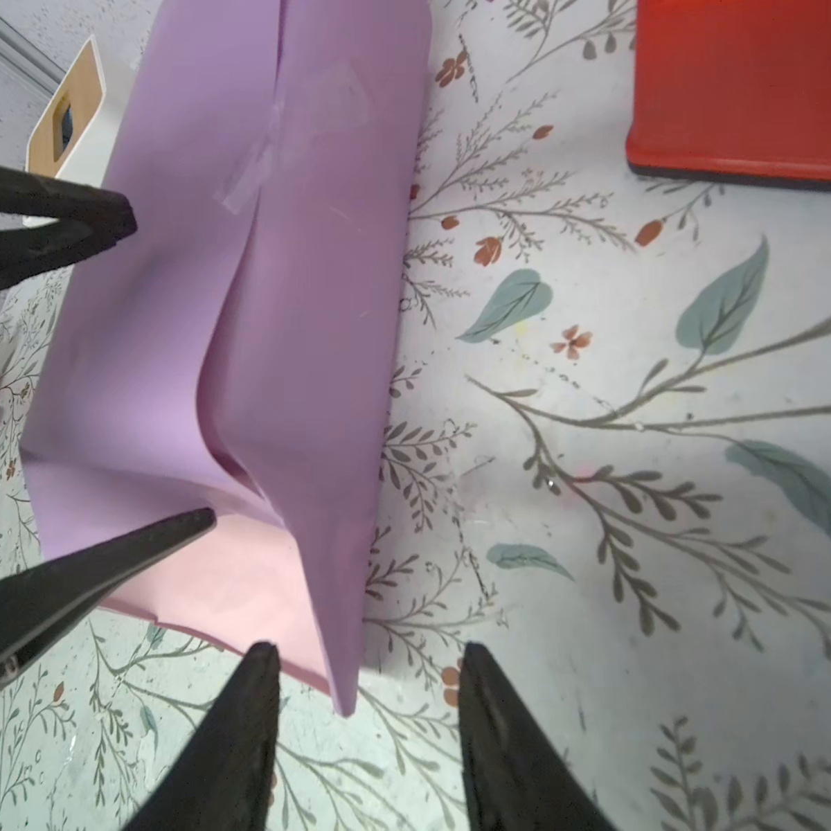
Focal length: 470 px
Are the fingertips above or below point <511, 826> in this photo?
above
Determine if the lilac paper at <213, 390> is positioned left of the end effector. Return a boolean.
true
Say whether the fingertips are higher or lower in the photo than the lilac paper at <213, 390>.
lower
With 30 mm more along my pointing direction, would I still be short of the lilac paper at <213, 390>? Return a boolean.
true
